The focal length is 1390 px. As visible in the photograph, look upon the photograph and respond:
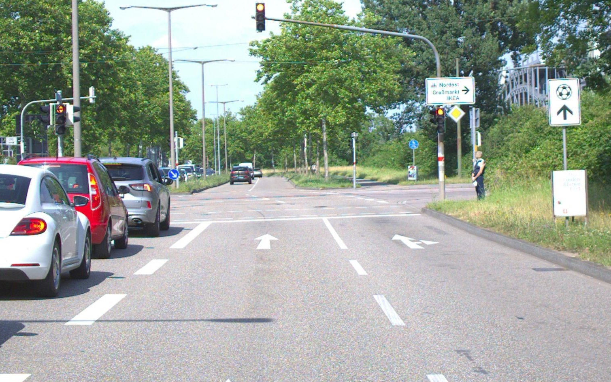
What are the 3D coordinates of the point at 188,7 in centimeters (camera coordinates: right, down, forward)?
(-640, -1000, 7601)

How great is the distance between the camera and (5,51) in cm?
7984

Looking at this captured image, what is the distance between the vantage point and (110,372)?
401 inches

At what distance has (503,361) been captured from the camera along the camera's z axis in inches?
422

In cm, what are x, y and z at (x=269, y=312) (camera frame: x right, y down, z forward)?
(-36, 124, 1421)

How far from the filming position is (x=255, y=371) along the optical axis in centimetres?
1021

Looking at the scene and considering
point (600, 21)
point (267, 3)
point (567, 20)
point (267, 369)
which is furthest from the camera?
point (267, 3)

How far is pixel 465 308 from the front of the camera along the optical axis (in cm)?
1468

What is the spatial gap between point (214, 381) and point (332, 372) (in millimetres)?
919

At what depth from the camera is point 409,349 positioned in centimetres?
1136

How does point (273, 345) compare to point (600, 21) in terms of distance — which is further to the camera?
point (600, 21)

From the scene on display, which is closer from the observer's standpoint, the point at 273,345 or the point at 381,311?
the point at 273,345

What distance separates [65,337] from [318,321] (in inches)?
102

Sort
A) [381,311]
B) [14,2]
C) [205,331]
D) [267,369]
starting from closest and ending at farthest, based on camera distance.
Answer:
[267,369] < [205,331] < [381,311] < [14,2]

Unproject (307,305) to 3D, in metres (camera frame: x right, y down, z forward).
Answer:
(0.02, 1.22, 14.89)

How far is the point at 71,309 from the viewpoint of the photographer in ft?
47.3

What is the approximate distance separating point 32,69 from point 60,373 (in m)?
70.5

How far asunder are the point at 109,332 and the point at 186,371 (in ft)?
7.91

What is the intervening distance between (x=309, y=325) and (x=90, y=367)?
3.11m

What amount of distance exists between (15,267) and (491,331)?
17.5 ft

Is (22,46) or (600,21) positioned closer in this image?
(600,21)

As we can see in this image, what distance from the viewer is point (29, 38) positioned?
7608 centimetres

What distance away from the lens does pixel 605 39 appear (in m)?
32.8
